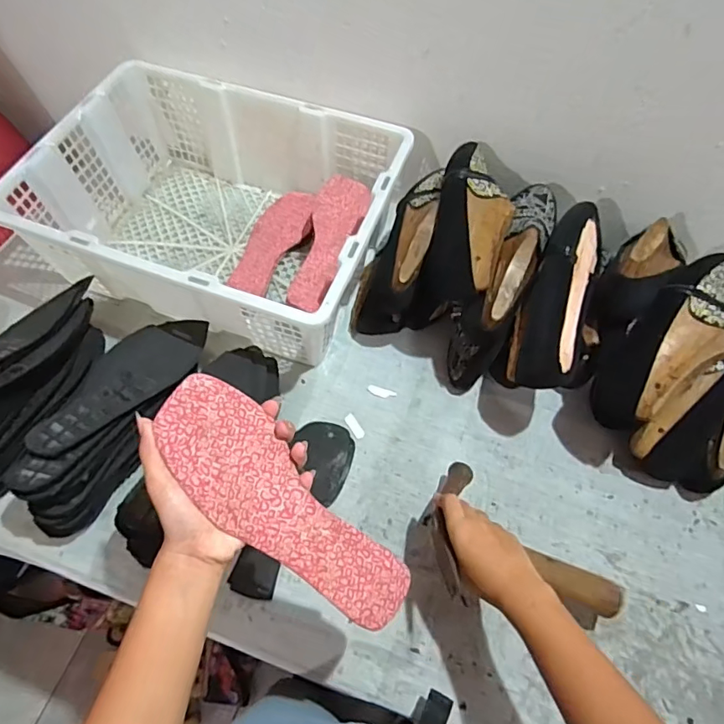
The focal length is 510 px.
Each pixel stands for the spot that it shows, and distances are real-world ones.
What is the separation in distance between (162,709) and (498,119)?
717 millimetres

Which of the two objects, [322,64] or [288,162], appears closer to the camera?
[322,64]

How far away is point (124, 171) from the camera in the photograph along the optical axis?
0.847m

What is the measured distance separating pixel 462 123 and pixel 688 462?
521 millimetres

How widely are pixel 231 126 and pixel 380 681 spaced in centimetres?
78.6

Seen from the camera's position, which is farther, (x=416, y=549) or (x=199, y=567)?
(x=416, y=549)

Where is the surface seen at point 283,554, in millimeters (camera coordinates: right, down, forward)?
(-60, 146, 391)

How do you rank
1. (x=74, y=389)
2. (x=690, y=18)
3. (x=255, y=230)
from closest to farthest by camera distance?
(x=690, y=18), (x=74, y=389), (x=255, y=230)

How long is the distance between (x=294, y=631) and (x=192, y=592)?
0.222 m

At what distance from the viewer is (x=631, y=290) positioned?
2.003 ft

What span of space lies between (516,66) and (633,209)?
0.260 meters

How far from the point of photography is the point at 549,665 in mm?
394

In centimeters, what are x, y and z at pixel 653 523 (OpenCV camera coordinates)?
(34.8, 19.3, 61.3)

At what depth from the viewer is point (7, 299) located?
2.515 feet

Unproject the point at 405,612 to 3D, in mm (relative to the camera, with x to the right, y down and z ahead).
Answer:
(47, 274, 560)

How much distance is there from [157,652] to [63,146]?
69.0 centimetres

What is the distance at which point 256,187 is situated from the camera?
0.880 meters

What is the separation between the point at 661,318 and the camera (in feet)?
1.960

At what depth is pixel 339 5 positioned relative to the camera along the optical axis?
642 mm

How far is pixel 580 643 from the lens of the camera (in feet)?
1.294

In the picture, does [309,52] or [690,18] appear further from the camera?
[309,52]

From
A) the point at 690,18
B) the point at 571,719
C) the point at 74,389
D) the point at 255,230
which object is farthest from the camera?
the point at 255,230

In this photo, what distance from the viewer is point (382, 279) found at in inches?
27.38
